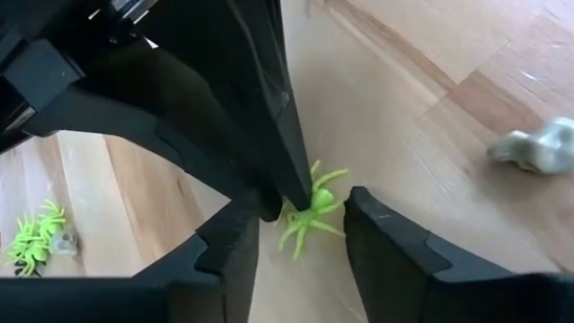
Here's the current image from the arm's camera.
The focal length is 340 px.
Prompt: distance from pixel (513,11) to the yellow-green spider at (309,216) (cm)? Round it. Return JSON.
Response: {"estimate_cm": 9}

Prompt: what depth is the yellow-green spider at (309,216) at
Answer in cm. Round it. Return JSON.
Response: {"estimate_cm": 12}

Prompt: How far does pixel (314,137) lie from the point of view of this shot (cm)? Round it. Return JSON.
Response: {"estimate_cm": 12}

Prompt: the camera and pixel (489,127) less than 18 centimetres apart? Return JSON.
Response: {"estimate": true}

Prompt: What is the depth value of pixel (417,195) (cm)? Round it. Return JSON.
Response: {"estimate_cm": 10}

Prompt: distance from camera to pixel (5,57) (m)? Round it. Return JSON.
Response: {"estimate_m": 0.08}

